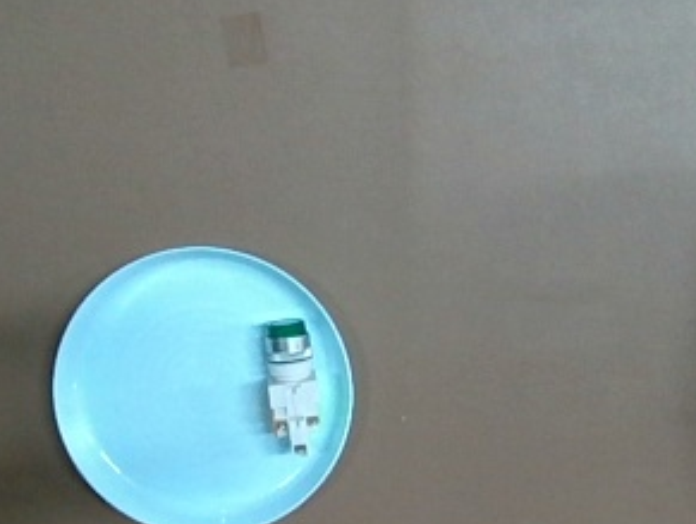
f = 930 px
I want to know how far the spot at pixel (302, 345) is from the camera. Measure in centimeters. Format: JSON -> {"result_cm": 55.6}
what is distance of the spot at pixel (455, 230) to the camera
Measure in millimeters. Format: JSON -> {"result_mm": 573}
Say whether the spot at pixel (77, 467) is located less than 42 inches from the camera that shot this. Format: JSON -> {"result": true}
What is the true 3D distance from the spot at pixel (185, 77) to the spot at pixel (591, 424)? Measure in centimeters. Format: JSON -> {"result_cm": 33.2}
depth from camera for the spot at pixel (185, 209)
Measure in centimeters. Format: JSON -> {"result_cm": 56.6}
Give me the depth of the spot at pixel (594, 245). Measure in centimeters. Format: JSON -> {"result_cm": 57.7}
